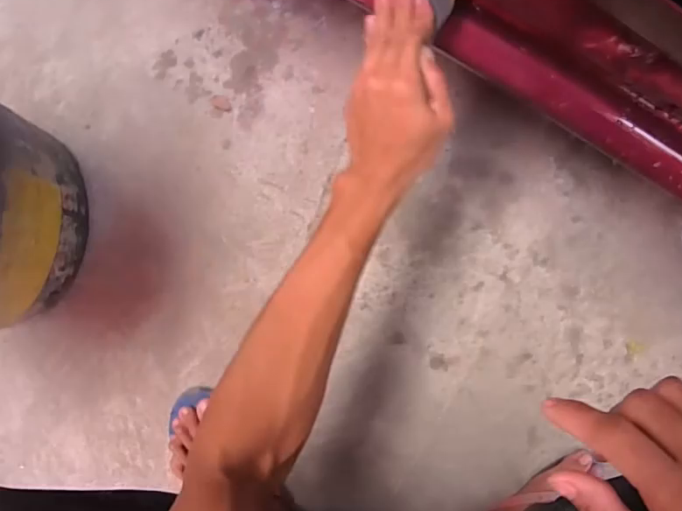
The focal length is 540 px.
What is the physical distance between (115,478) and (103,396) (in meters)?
0.117

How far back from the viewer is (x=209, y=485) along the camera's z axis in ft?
1.065

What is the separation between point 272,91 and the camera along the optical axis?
650mm

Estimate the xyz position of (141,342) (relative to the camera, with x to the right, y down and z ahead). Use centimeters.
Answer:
(-25.4, 10.8, 64.6)

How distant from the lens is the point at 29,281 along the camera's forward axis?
0.510 m

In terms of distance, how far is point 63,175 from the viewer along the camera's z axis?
0.589 metres

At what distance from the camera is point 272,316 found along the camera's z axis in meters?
0.403

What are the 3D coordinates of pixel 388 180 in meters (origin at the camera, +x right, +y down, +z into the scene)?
(0.037, -0.060, 0.429)

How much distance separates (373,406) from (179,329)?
0.845 ft

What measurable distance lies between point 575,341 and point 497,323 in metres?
0.107

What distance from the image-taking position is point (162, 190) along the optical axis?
25.69 inches

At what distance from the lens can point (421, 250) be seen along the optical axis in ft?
2.115

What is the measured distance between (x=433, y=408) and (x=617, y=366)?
0.808ft

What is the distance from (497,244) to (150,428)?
1.637 feet

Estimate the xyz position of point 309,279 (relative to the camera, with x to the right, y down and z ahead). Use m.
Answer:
(-0.024, 0.019, 0.413)

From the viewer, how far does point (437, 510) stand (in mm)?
611

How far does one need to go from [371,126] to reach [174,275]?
1.129 feet

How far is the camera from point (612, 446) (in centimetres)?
19.9
